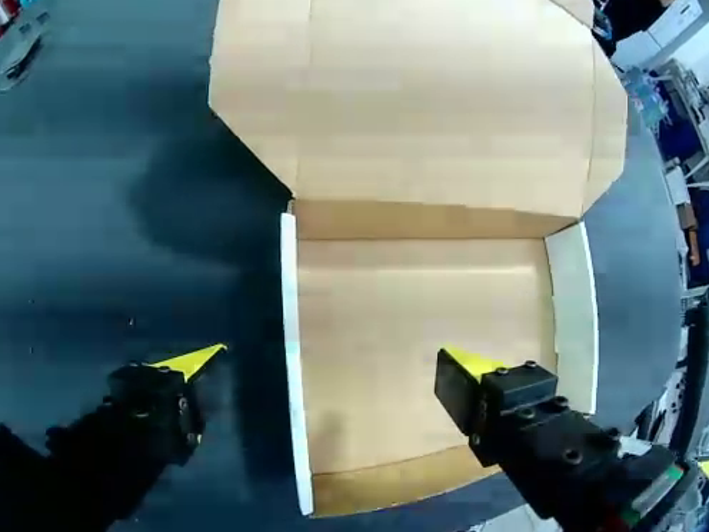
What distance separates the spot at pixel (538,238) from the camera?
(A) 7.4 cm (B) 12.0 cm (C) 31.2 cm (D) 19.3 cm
D
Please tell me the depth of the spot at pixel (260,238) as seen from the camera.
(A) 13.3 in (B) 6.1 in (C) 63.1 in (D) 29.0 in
B
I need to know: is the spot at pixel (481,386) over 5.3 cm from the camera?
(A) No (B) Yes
B
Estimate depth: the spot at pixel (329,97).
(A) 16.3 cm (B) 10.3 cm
B
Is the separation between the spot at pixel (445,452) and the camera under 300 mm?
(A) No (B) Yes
B
